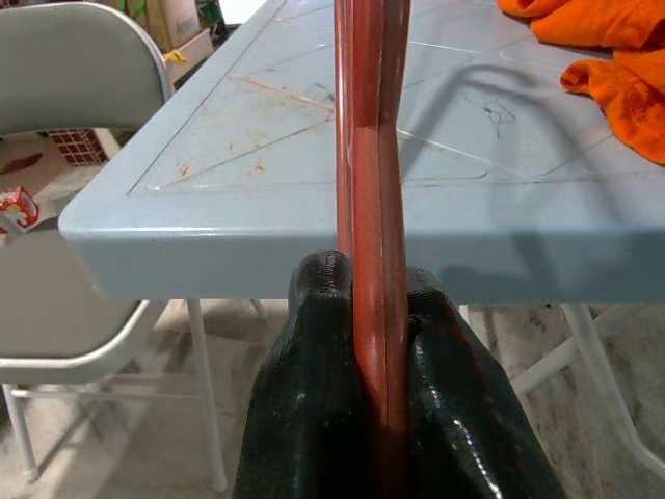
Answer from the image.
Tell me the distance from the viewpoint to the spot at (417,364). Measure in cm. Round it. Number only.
6
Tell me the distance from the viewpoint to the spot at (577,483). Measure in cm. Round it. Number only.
74
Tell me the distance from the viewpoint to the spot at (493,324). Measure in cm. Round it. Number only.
100
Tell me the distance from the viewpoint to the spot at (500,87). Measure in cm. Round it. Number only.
24
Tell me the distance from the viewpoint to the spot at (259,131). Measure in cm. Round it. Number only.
24
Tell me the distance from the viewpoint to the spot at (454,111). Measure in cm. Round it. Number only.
22
